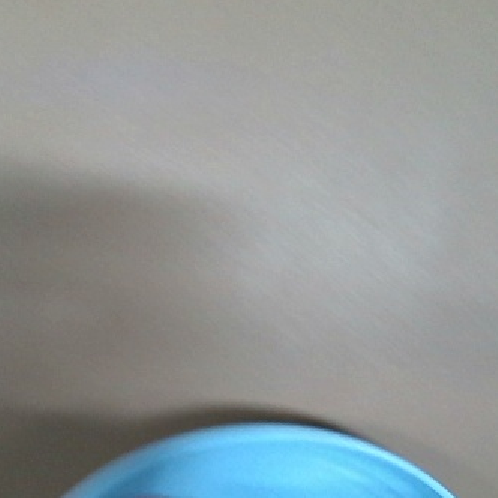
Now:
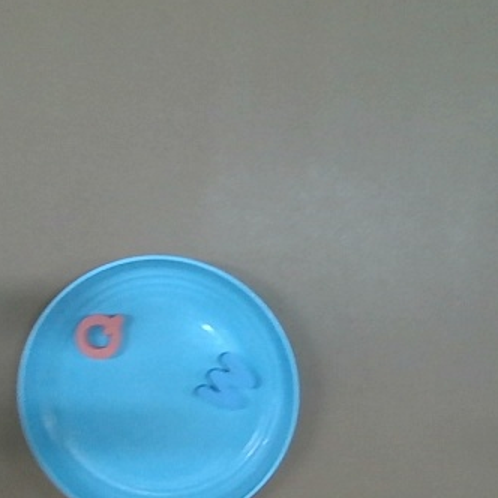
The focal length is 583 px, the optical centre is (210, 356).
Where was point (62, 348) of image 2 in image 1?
out of view
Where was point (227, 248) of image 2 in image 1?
[416, 405]
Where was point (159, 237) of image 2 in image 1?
[296, 370]
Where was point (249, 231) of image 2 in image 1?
[462, 381]
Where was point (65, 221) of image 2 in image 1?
[116, 312]
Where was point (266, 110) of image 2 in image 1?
out of view
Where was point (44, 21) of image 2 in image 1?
out of view
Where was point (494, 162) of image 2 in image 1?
out of view
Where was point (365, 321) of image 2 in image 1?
out of view
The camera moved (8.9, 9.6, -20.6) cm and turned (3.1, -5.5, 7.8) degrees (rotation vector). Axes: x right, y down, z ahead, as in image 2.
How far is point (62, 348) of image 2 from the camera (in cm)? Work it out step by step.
In image 1: out of view, so can't triangulate
Depth ≈ 41.9 cm
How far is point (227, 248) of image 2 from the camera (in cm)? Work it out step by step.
In image 1: (416, 405)
Lens distortion: small
With the camera's turn undone = (416, 405) rotated by (-3.1, 5.5, -7.8) degrees = (490, 406)
Parallax in x = 490 − 227 = 263 px
Pixels from centre = 490 − 210 = 280 px
Depth = (focal length × move right − pixels from centre × move ahead) / parallax = (583 × 8.9 − 280 × (-20.6)) / 263 = (5188.7 − (-5768)) / 263 = 10956.7 / 263 = 41.7 cm
